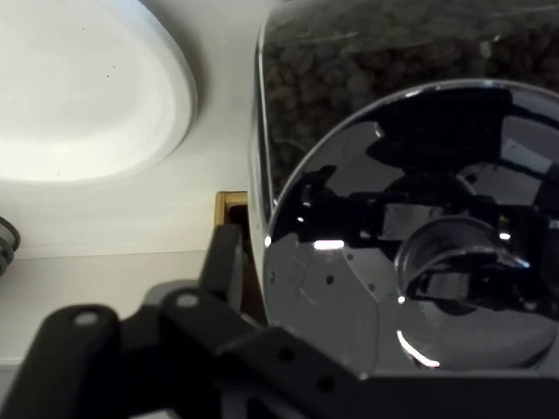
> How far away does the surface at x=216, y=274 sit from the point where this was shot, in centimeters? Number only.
12.9
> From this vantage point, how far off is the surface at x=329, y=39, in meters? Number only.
0.197
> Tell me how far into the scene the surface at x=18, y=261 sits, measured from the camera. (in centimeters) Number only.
59.9
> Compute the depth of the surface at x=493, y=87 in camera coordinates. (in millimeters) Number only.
160
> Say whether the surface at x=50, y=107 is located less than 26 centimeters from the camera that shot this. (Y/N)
N.
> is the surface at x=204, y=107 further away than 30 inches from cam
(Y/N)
N.
